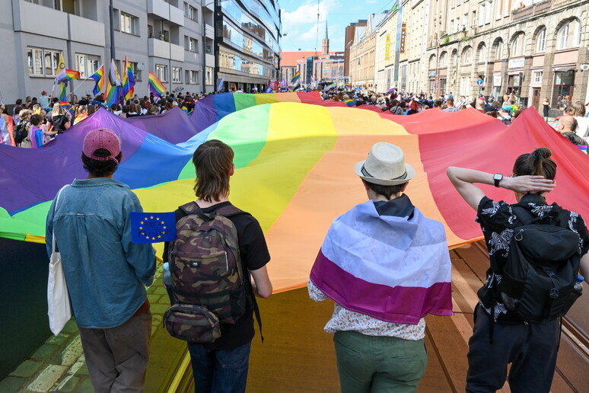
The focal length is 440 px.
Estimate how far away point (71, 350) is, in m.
4.18
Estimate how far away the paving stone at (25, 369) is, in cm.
389.6
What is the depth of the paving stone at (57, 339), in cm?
443.4
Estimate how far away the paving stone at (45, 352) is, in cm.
419.9
